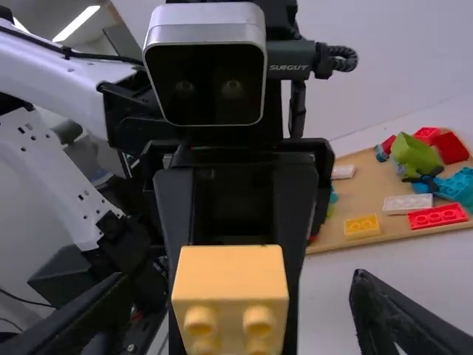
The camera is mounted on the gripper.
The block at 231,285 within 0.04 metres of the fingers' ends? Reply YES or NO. YES
